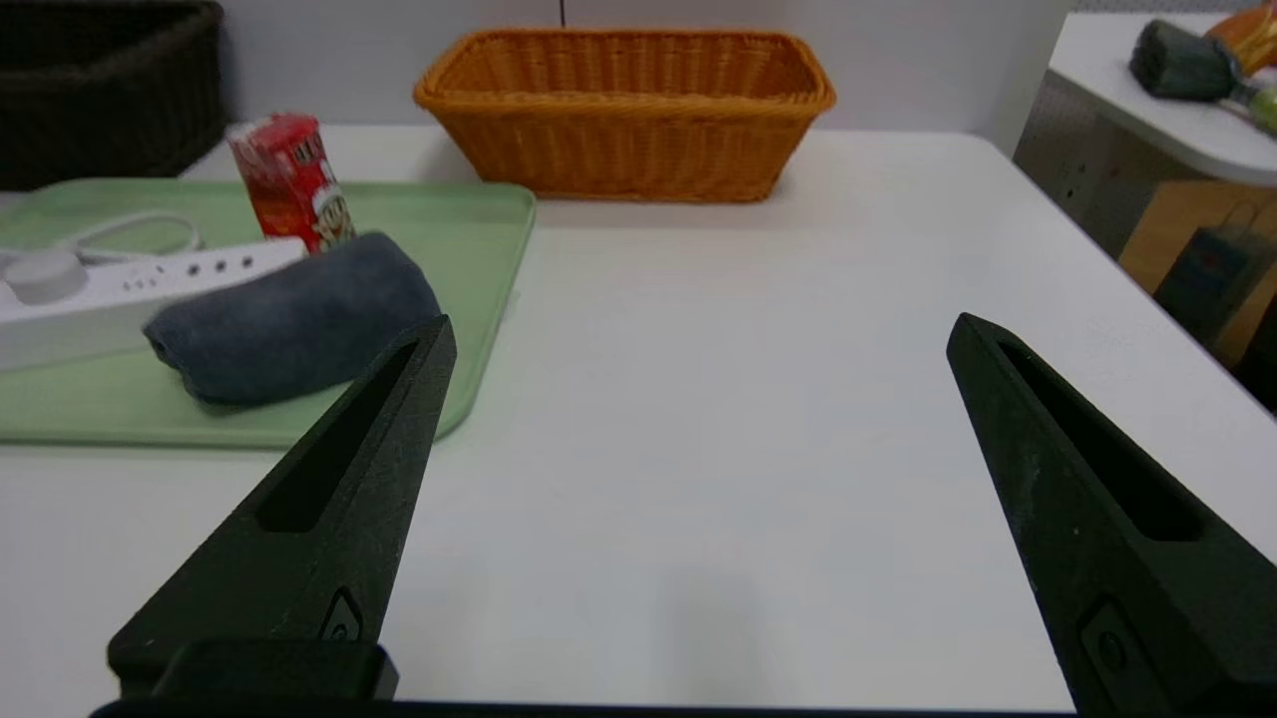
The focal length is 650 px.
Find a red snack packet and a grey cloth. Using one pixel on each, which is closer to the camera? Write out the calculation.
Red snack packet: pixel (276, 146), depth: about 36.3 cm
Grey cloth: pixel (272, 337), depth: about 29.4 cm
Depths: 29.4 < 36.3
Closer to the camera: grey cloth
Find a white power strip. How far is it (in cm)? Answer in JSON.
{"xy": [77, 310], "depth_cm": 32.9}
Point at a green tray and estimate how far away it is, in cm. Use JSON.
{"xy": [104, 400], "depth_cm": 32.0}
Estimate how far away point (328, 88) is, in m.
0.61
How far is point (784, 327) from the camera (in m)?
0.37
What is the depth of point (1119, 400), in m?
0.32
